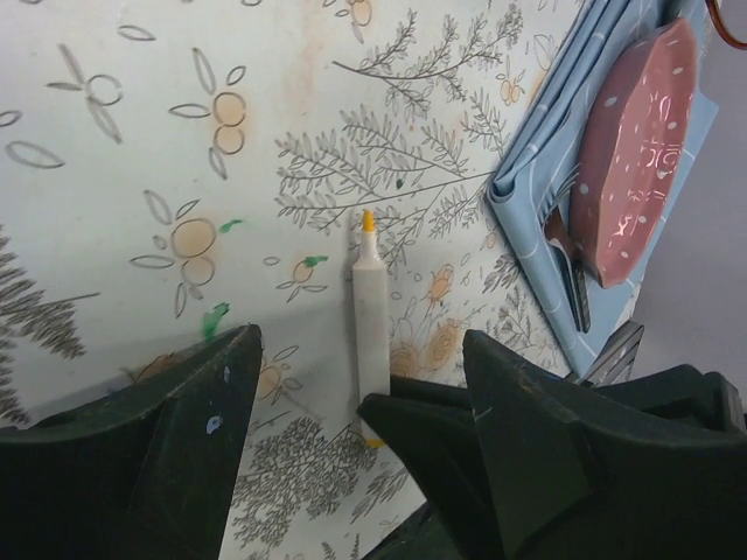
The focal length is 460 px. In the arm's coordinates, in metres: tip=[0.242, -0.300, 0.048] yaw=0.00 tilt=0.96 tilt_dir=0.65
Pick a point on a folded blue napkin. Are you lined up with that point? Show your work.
Folded blue napkin: pixel (549, 152)
Spot straight below the gripper: (303, 315)
Offset right in the image ≈ 0.164 m
Offset up in the image ≈ 0.049 m
Image right, in the arm's axes = (cos(yaw), sin(yaw)) = (cos(0.00), sin(0.00)) = (1.000, 0.000)
Image up, in the arm's axes = (-sin(yaw), cos(yaw)) = (0.000, 1.000)
Move = offset right × image right + offset up × image up = 0.164 × (1.000, 0.000) + 0.049 × (0.000, 1.000) = (0.164, 0.049) m
Target = tip + move = (0.242, -0.300) + (0.164, 0.049) = (0.406, -0.251) m
Length of the move = √(0.164² + 0.049²) = 0.171 m
Lined up (within 0.02 m)? 0.171 ≥ 0.02, so no
